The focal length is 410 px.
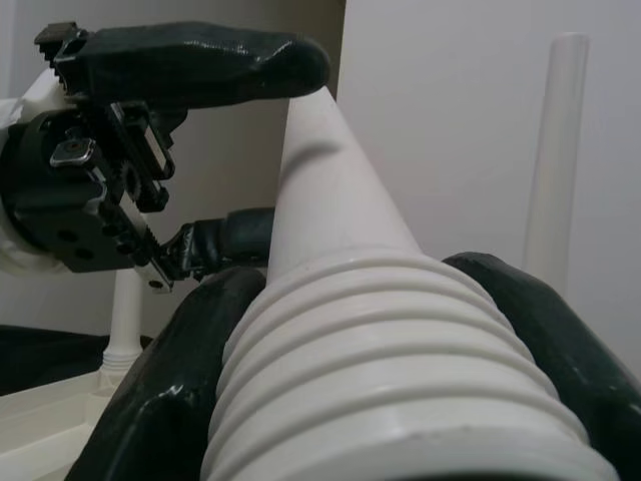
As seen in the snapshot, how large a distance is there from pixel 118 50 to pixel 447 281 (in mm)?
92

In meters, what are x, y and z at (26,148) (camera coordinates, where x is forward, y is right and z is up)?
(0.119, -0.087, 0.026)

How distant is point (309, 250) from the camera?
78 millimetres

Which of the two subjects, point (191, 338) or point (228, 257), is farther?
point (228, 257)

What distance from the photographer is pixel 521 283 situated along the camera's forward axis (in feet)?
0.24

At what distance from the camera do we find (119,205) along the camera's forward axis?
13.0 centimetres

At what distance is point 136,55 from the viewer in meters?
0.10

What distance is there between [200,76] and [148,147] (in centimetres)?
4.8

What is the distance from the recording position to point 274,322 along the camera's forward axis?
0.06 meters

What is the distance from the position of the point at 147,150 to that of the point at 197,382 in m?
0.10

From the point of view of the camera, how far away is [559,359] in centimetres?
6.1

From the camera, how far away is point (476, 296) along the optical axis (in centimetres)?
6.3

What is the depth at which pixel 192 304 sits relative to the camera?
7.2 centimetres

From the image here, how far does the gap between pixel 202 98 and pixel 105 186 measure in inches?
1.80

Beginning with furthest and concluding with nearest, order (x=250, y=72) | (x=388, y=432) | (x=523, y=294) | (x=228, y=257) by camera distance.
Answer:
(x=228, y=257) > (x=250, y=72) > (x=523, y=294) > (x=388, y=432)

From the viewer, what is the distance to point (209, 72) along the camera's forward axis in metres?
0.10

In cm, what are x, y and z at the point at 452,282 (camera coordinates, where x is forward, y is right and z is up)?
(6.3, 2.1, -0.7)

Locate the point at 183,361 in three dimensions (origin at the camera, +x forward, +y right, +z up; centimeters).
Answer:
(6.2, -2.1, -1.9)

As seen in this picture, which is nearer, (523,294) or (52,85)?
(523,294)

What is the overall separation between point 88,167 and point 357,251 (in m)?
0.10

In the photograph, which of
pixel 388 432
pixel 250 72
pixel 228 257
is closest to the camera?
pixel 388 432

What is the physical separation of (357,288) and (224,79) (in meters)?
0.07
